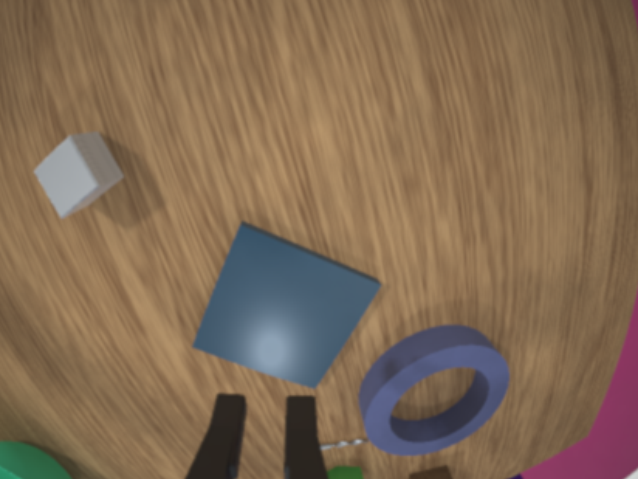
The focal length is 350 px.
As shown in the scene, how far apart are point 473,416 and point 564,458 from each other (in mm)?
2697

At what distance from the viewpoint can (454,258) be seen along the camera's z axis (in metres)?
0.20

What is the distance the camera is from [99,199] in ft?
0.54

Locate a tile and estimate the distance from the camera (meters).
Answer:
[282,307], 0.188 meters

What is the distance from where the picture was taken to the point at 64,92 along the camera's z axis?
0.14m

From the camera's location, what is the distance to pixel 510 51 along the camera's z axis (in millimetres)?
159

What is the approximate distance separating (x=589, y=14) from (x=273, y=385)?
341 millimetres

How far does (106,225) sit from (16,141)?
8.4cm

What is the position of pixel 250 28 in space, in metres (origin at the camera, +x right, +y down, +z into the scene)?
(-0.033, -0.104, 0.146)

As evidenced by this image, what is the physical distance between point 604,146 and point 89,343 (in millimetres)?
389

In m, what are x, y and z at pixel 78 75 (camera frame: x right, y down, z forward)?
(-0.128, -0.092, 0.140)

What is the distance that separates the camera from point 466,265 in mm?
200

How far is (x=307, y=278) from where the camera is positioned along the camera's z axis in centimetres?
18.3

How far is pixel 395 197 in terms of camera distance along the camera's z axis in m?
0.18

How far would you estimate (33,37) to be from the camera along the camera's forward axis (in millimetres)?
127

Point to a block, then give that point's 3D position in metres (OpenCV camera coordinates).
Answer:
[78, 172], at (-0.111, -0.033, 0.131)

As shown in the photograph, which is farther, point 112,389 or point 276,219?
point 112,389

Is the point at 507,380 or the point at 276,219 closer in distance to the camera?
the point at 276,219
